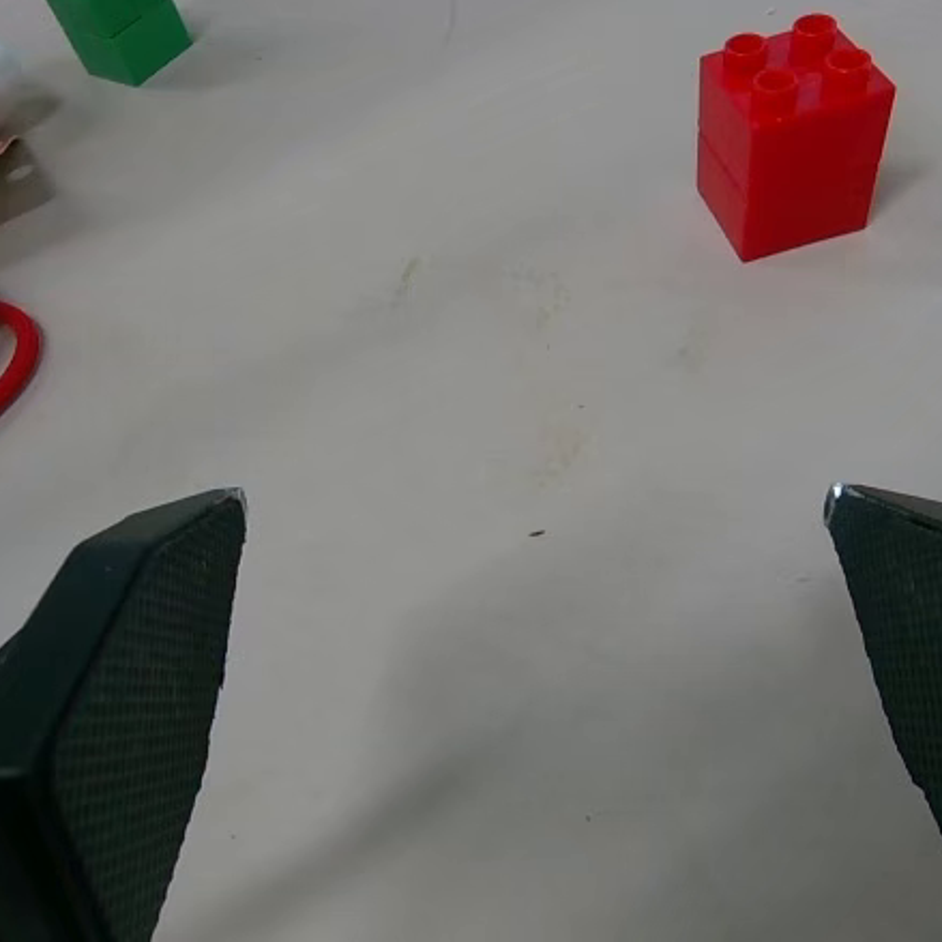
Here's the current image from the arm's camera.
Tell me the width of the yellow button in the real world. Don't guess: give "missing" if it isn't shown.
missing
Give your best guess for how wide the red cube is. Don't guess: give "missing" if it isn't shown.
4.2cm.
